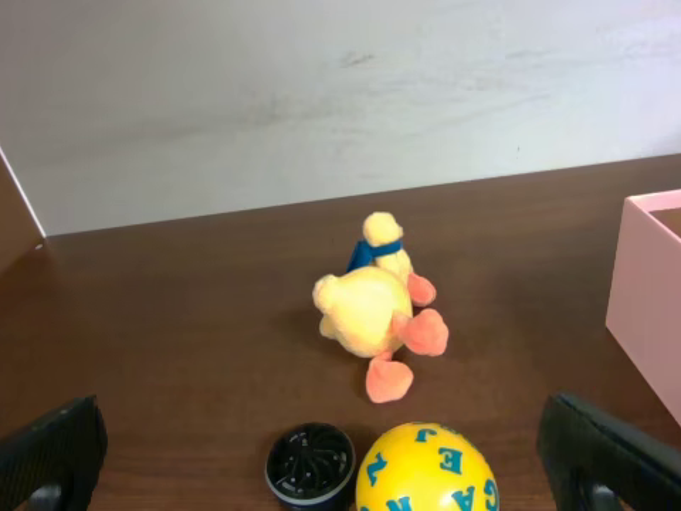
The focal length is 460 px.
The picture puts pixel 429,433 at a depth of 23 centimetres.
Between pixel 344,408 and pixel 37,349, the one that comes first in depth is pixel 344,408.
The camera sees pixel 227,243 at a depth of 57 centimetres.
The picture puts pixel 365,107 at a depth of 58 centimetres.
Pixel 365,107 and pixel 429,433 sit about 44 centimetres from each other.
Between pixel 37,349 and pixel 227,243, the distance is 23 centimetres.
